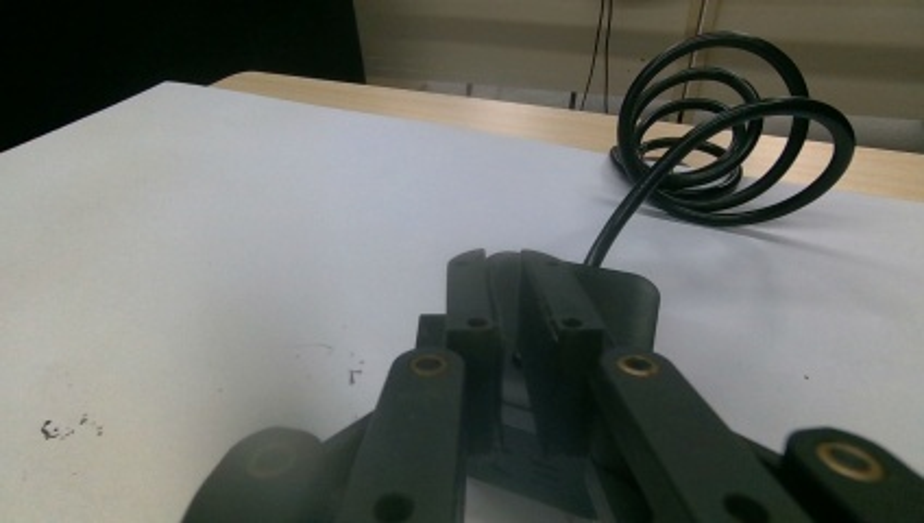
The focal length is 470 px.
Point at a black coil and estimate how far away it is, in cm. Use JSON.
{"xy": [700, 192], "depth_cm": 26.7}
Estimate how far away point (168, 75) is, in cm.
83.9
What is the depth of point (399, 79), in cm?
156.9
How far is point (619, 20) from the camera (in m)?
1.233
